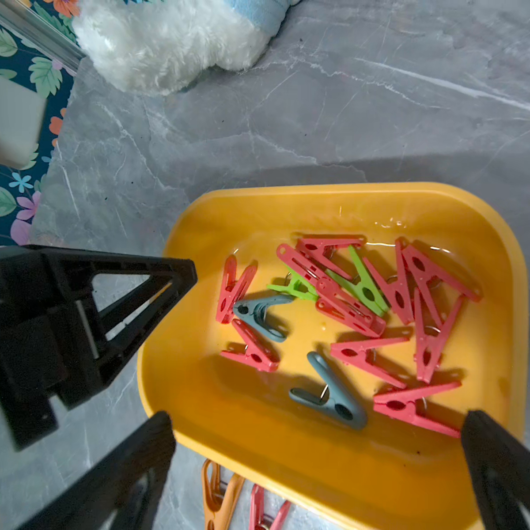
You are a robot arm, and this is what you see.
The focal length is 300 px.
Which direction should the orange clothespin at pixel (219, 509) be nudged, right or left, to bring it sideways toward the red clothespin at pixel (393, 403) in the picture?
Right

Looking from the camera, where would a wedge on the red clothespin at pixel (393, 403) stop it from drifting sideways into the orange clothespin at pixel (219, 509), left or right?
Left

